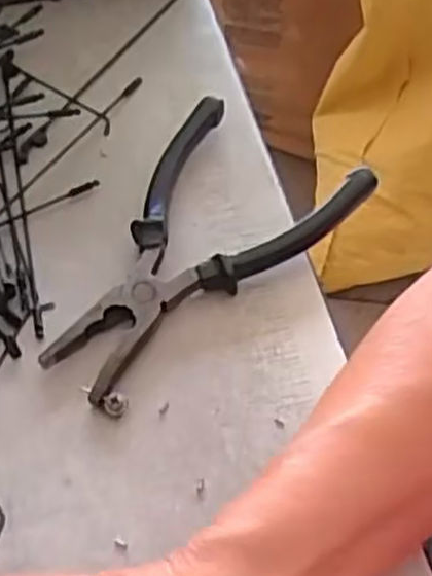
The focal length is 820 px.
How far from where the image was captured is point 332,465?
0.885 ft

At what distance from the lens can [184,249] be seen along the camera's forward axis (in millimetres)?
401

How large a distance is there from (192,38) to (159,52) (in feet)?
0.08

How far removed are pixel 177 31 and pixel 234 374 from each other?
24.1 cm

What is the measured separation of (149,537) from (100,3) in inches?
13.54

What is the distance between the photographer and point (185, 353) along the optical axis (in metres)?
0.37

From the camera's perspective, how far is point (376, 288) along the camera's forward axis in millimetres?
1281

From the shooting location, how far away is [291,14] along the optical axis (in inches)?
47.92

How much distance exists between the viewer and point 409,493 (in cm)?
27.7

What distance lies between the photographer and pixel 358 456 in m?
0.27

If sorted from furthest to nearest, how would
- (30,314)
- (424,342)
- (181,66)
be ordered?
(181,66) > (30,314) > (424,342)

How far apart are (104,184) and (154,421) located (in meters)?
0.14

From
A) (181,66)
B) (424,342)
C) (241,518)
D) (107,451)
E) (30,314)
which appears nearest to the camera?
(241,518)

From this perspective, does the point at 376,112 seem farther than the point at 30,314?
Yes

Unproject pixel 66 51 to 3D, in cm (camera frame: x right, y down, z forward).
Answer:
(-9.0, -14.2, 48.2)

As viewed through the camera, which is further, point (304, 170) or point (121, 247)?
point (304, 170)

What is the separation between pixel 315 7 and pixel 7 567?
1.07 metres

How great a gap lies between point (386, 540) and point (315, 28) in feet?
3.56

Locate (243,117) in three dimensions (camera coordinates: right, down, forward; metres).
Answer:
(0.015, -0.093, 0.445)

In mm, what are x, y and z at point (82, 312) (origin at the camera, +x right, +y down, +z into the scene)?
(-63, 11, 383)

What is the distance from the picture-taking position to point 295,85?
4.301 feet

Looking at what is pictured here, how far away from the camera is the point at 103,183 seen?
425 millimetres

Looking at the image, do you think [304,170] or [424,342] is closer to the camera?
[424,342]
